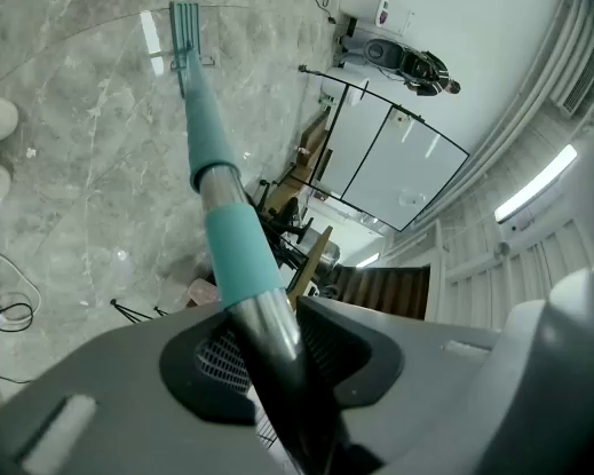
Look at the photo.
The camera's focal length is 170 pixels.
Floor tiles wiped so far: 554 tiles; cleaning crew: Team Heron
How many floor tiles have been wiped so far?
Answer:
554 tiles
distance the surface at (394, 236) and the point at (269, 349)
Answer:
4.67 m
From the camera, how far is the point at (269, 349)?
Answer:
0.07 m
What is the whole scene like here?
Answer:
The view is tilted sideways and shows an indoor room with a glossy grey marble-patterned floor, white walls and bright strip lights. A silver and teal pole stretches from the gripper across the floor. In the background are a large white board in a dark frame, some wooden furniture and what looks like a person in dark clothes.
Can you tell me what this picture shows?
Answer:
A gripper at the edge of a wide-angle view holds a silver and teal pole with a teal, pronged-looking end over a shiny grey marble-patterned floor.
Is the surface at (400, 124) further away from the camera than the teal sleeve at (238, 250)? Yes or no?
Answer:
yes
From the surface at (400, 124), how far is the teal sleeve at (238, 250)?
Answer:
1.87 m
